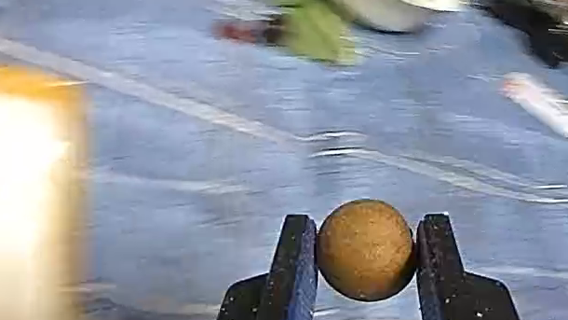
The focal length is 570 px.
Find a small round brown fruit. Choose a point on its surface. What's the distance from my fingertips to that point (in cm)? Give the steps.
Where the fingertips would meet: at (365, 231), depth ≈ 13.1 cm
Small round brown fruit: at (368, 249), depth ≈ 11.0 cm
Forward = object depth - fingertip depth = 11.0 - 13.1 = -2.1 cm
Right of the fingertips ≈ 0.1 cm
Down from the fingertips ≈ -0.2 cm
Straight-line distance = √(forward² + right² + down²) = √((-2.1)² + 0.1² + (-0.2)²) = 2.1 cm
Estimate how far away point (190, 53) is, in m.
0.362
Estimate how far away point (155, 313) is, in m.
0.224
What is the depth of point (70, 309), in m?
0.170
